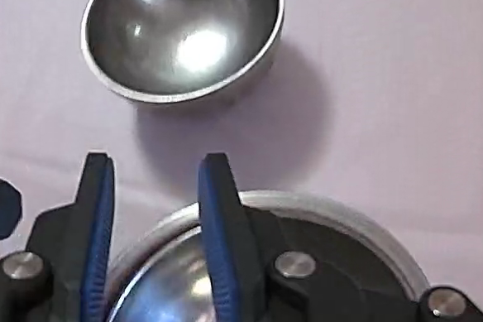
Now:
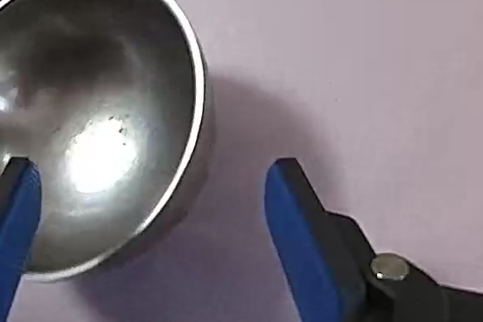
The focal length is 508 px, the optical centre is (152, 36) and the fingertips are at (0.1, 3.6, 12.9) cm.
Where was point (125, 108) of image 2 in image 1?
[223, 31]
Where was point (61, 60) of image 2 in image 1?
out of view
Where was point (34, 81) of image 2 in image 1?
out of view
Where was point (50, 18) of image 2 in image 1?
out of view
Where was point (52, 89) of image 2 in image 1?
[183, 1]
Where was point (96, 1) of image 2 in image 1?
out of view
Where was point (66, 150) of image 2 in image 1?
[177, 38]
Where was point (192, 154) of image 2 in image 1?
[247, 71]
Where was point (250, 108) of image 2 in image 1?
[295, 66]
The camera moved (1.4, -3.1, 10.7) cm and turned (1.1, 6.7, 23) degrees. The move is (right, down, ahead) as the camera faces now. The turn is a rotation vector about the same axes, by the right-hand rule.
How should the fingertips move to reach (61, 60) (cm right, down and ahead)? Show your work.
In image 1: out of view, so can't triangulate
Estimated depth ≈ 19.6 cm
Right of the camera = (x − centre x) × depth / focal length = (61 − 152) × 19.6 / 508 = -3.5 cm
Down from the camera = (y − centre y) × depth / focal length = (60 − 36) × 19.6 / 508 = 0.9 cm
From the fingertips = (right, down, depth) − fingertips = (-3.5, 0.9, 19.6) − (0.1, 3.6, 12.9) = (-3.6, -2.7, 6.7) cm
Would the fingertips close on that exact spot? no
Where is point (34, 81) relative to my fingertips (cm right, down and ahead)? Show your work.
In image 1: out of view, so can't triangulate
Estimated depth ≈ 19.6 cm
Right of the camera ≈ -4.7 cm
Down from the camera ≈ 1.8 cm
From the fingertips = (right, down, depth) − fingertips = (-4.7, 1.8, 19.6) − (0.1, 3.6, 12.9) = (-4.8, -1.8, 6.7) cm
Would the fingertips close on that exact spot? no
